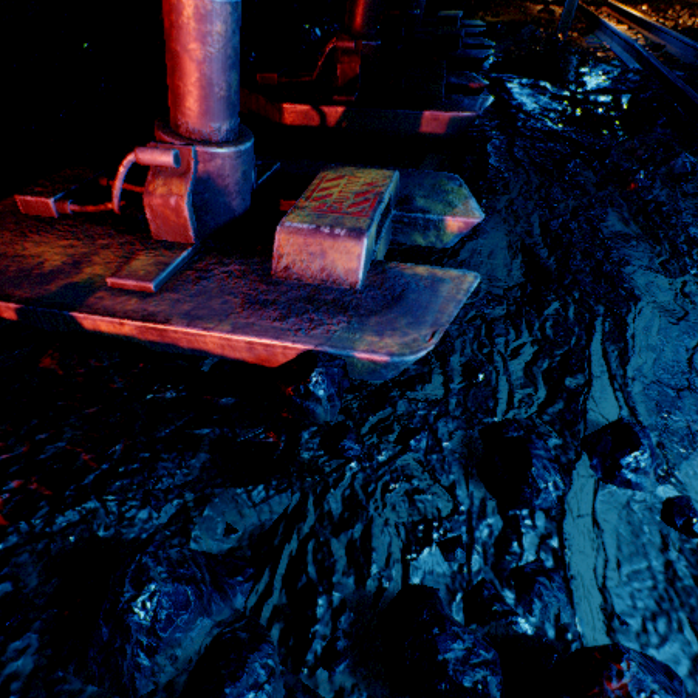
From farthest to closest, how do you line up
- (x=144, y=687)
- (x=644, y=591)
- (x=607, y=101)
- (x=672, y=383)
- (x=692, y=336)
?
(x=607, y=101)
(x=692, y=336)
(x=672, y=383)
(x=644, y=591)
(x=144, y=687)

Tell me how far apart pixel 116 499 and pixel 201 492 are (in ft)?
0.62

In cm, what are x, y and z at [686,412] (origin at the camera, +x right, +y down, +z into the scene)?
(107, 21, 153)

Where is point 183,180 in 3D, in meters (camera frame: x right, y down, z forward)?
(-0.62, -0.63, 1.94)

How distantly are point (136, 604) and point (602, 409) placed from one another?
1.35 meters

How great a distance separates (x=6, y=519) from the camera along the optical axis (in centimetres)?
106

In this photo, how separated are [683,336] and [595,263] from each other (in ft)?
1.76

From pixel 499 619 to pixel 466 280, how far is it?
47.7 inches

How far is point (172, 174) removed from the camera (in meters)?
1.96

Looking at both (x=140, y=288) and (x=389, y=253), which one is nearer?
(x=140, y=288)

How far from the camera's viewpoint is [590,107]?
500cm

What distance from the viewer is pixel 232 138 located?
2.07 m

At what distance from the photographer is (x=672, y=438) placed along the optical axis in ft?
4.70

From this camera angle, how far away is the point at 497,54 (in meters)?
7.75

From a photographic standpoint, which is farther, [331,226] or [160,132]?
[160,132]

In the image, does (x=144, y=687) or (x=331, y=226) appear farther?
(x=331, y=226)

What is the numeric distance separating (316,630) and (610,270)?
198 centimetres

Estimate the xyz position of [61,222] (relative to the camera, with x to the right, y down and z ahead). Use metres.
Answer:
(-1.25, -0.54, 2.25)

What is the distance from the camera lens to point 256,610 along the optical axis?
3.30ft

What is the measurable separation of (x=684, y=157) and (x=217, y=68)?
3.08 meters

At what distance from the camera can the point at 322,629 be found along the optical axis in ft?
3.21

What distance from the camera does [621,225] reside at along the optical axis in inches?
106

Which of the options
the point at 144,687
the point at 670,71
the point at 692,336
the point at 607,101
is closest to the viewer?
the point at 144,687
